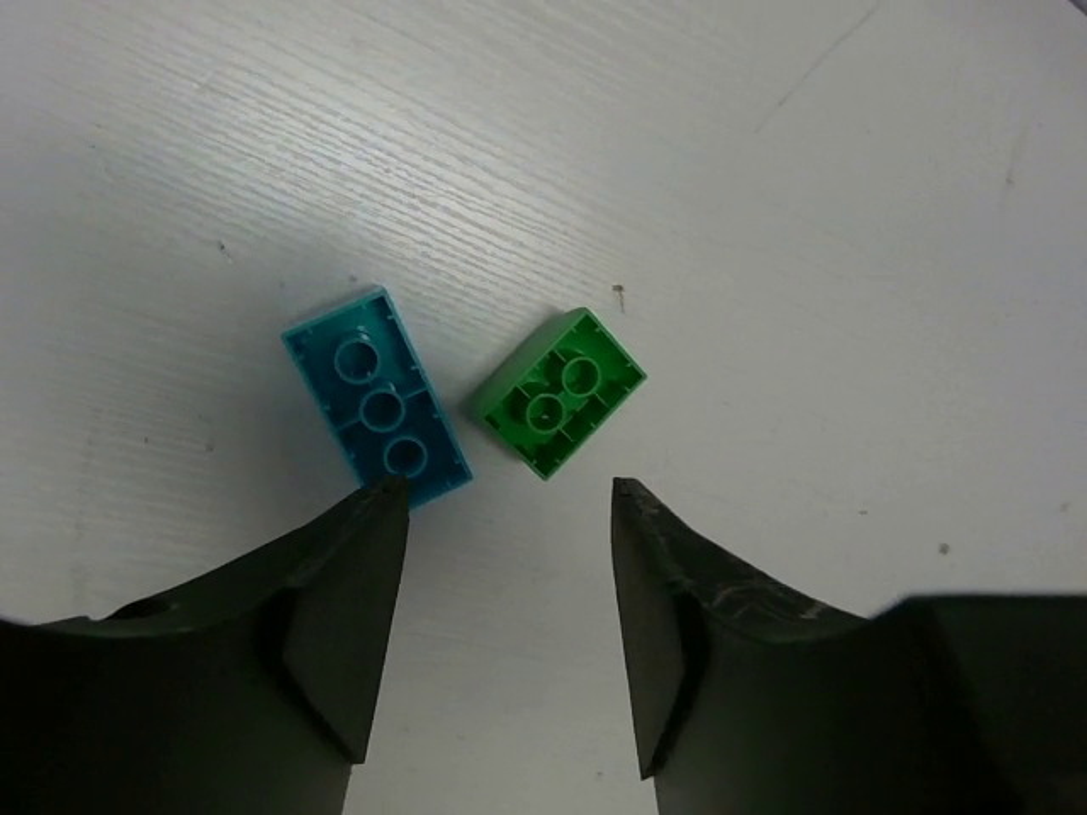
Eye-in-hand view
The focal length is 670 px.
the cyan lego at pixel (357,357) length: 0.06 m
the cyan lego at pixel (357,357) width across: 0.03 m
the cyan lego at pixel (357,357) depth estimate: 0.19 m
